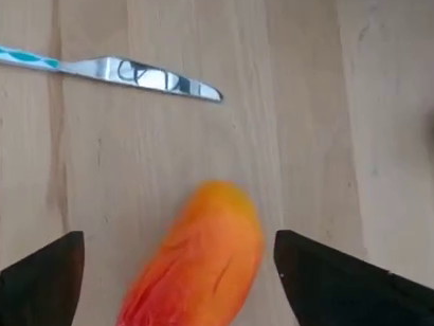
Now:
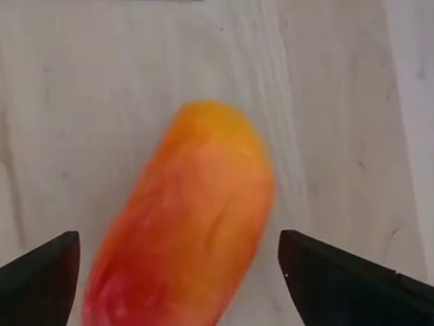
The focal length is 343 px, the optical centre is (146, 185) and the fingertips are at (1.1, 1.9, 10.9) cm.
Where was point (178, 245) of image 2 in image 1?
[194, 285]
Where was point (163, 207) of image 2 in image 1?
[185, 258]
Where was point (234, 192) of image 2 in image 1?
[237, 250]
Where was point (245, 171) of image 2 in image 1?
[245, 236]
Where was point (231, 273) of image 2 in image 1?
[229, 307]
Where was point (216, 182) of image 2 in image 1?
[225, 243]
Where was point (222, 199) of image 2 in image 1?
[228, 255]
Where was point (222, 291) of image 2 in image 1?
[223, 319]
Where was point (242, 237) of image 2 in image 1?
[240, 282]
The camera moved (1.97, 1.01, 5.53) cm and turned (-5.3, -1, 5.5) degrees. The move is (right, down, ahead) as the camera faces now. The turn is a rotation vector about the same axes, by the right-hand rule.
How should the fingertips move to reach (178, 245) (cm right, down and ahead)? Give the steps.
In image 1: (194, 285)
Lens distortion: small
With the camera's turn undone = (194, 285) rotated by (5.3, 1, -5.5) degrees = (207, 246)
Parallax in x = 207 − 178 = 29 px
Pixels from centre = 207 − 146 = 61 px
Depth = (focal length × move right − pixels from centre × move ahead) ÷ parallax = (343 × 1.97 − 61 × 5.53) ÷ 29 = (675.71 − 337.33) ÷ 29 = 338.38 ÷ 29 = 11.7 cm
Right of the camera = (x − centre x) × depth ÷ focal length = (178 − 146) × 11.7 ÷ 343 = 1.1 cm
Down from the camera = (y − centre y) × depth ÷ focal length = (245 − 185) × 11.7 ÷ 343 = 2.0 cm
From the fingertips = (right, down, depth) − fingertips = (1.1, 2.0, 11.7) − (1.1, 1.9, 10.9) = (0.0, 0.1, 0.8) cm
If I closed now, would that point be between the fingertips? maybe
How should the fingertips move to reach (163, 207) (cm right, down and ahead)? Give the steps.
In image 1: (185, 258)
Lens distortion: small
With the camera's turn undone = (185, 258) rotated by (5.3, 1, -5.5) degrees = (196, 221)
Parallax in x = 196 − 163 = 33 px
Pixels from centre = 196 − 146 = 50 px
Depth = (focal length × move right − pixels from centre × move ahead) ÷ parallax = (343 × 1.97 − 50 × 5.53) ÷ 33 = (675.71 − 276.5) ÷ 33 = 399.21 ÷ 33 = 12.1 cm
Right of the camera = (x − centre x) × depth ÷ focal length = (163 − 146) × 12.1 ÷ 343 = 0.6 cm
Down from the camera = (y − centre y) × depth ÷ focal length = (207 − 185) × 12.1 ÷ 343 = 0.8 cm
From the fingertips = (right, down, depth) − fingertips = (0.6, 0.8, 12.1) − (1.1, 1.9, 10.9) = (-0.5, -1.1, 1.2) cm
If I closed now, would that point be between the fingertips? maybe
